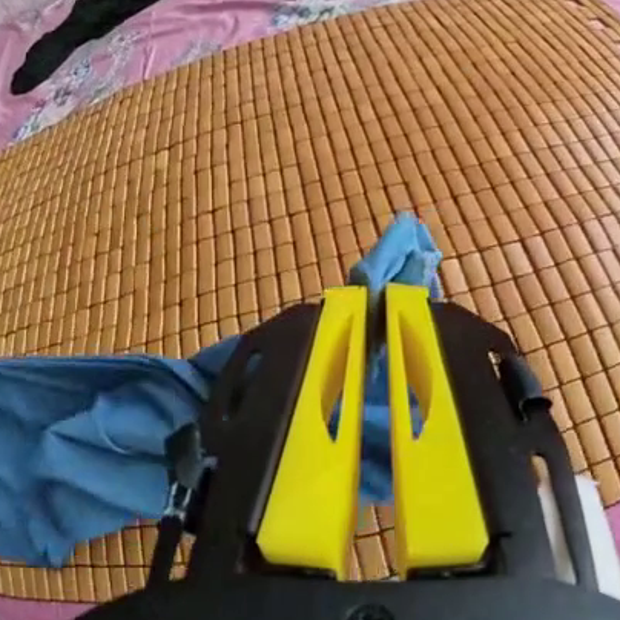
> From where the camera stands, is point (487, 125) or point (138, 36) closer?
Point (487, 125)
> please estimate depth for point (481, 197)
Approximately 449 millimetres
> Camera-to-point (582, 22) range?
Approximately 538 millimetres
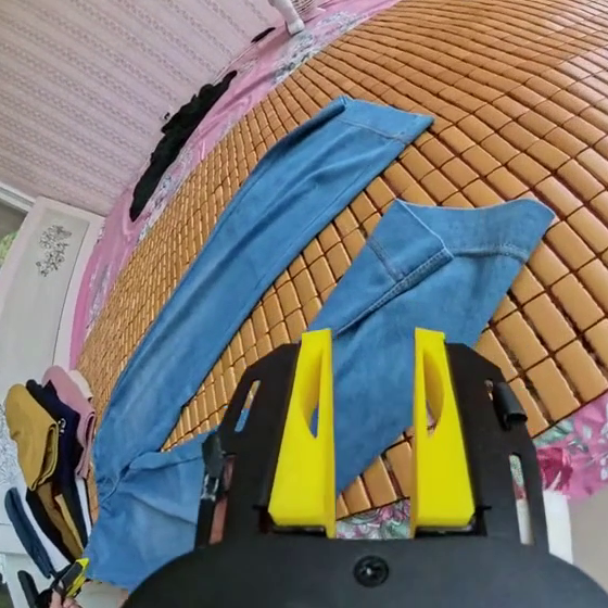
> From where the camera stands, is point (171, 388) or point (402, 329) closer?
Point (402, 329)
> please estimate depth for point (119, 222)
Approximately 1351 millimetres
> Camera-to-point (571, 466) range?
Approximately 124 millimetres
